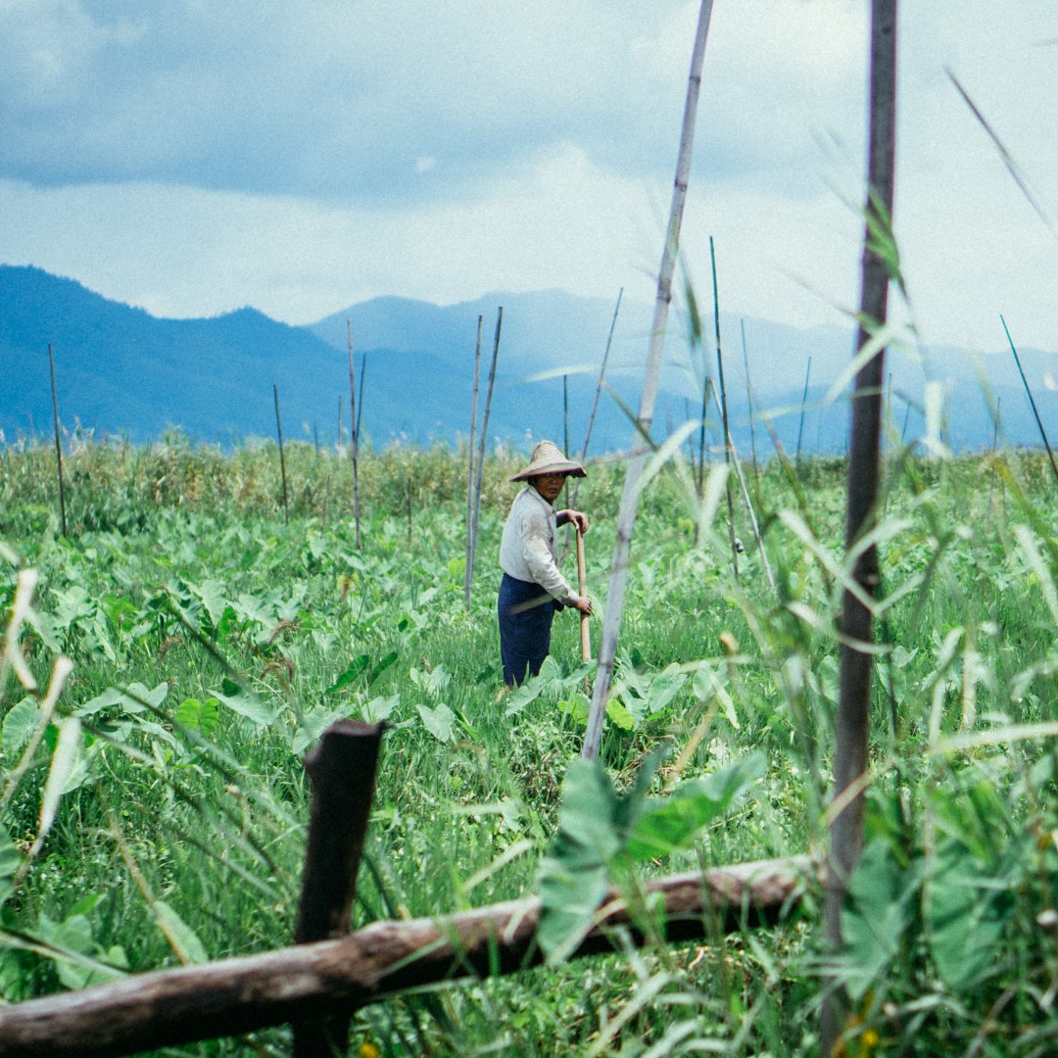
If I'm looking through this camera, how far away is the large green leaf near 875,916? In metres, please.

2.65

